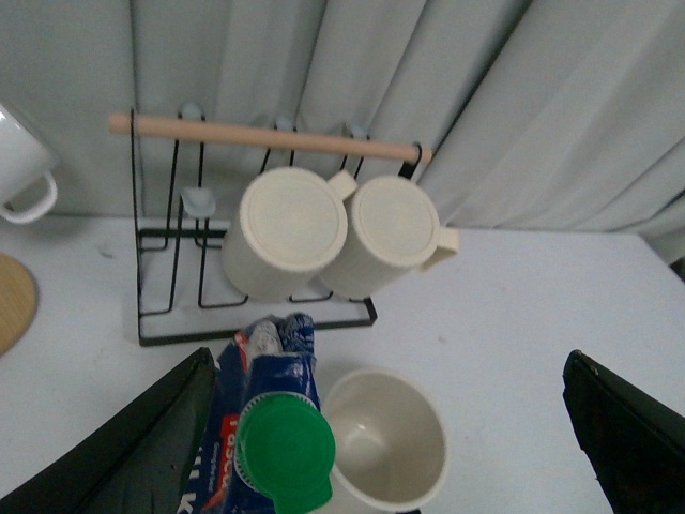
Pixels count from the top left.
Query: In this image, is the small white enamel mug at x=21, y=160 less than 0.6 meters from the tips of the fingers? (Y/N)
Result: Y
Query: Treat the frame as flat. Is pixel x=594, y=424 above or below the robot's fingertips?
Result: below
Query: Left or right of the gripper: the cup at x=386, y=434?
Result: right
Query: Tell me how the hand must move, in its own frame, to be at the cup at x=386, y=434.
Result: 0.029 meters right, then 0.231 meters down, then 0.159 meters forward
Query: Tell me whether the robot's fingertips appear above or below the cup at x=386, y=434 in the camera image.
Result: above
